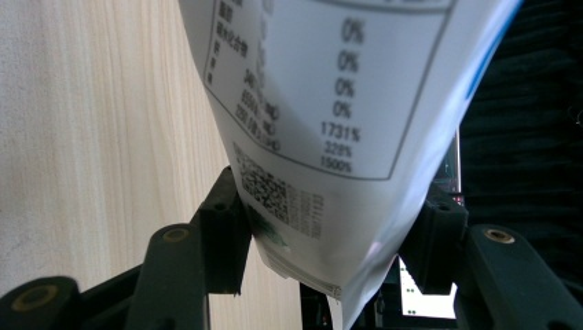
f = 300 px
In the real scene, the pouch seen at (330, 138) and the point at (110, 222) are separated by 15.7 centimetres, point to point.
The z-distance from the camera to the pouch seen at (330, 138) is 5.0 centimetres.
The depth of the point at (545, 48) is 188.4 centimetres.
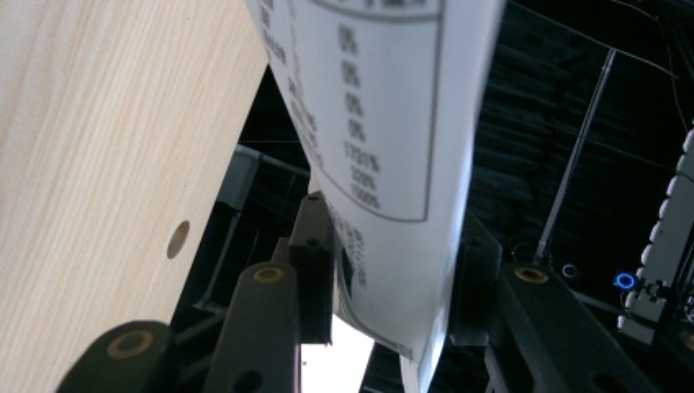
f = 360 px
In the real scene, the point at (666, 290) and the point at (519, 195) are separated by 85.8 centimetres, point to point.
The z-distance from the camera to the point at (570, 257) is 227.0 centimetres.
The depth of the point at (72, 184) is 21.9 centimetres.
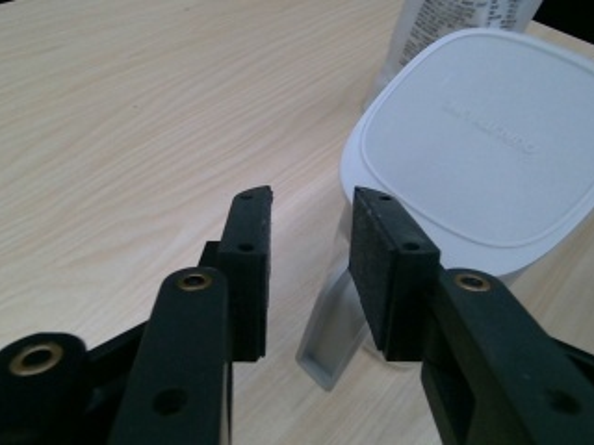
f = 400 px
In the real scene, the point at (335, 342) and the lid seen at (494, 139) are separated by 9.6 centimetres, point to point.
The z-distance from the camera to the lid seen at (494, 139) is 14.5 centimetres.
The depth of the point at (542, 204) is 13.3 centimetres.
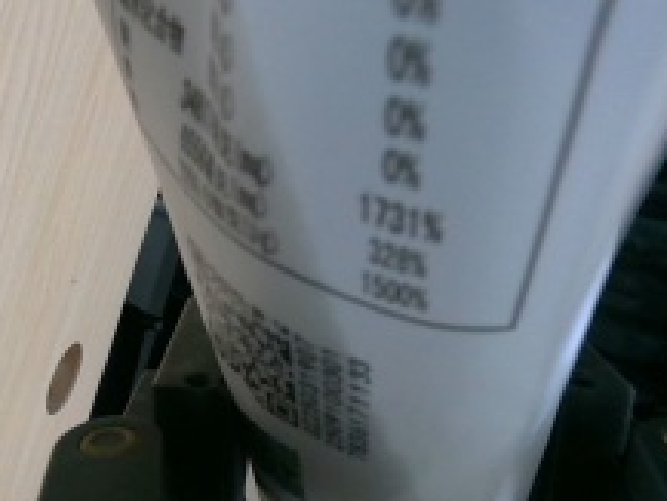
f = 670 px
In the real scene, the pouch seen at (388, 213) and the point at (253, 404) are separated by 3.4 centimetres, point to point.
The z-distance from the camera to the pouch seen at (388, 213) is 5.0 centimetres.
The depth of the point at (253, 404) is 7.4 centimetres.
